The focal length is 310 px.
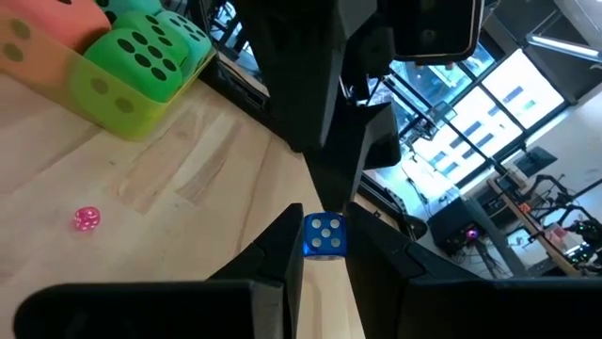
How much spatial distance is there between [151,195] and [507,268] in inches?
142.04

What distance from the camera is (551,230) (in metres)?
3.014

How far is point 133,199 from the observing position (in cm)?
29.2

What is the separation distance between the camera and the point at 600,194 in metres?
3.304

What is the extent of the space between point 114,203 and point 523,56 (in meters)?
5.291

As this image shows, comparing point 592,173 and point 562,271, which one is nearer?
point 562,271

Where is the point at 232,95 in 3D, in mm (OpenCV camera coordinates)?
(-122, -134, 567)

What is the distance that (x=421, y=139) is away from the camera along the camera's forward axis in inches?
187.24

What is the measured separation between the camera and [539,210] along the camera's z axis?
3.370 m

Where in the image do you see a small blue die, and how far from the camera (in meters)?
[324,234], 0.096 meters

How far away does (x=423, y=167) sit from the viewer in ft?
15.060

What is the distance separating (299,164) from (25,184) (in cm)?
40.3

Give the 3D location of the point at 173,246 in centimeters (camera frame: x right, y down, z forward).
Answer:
(-11.7, 7.3, 28.6)

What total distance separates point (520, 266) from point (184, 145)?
339.3 cm

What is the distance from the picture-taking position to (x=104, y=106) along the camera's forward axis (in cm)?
31.0

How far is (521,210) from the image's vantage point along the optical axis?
3172 millimetres

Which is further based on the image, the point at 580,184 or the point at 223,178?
the point at 580,184

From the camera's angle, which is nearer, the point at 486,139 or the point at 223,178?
the point at 223,178
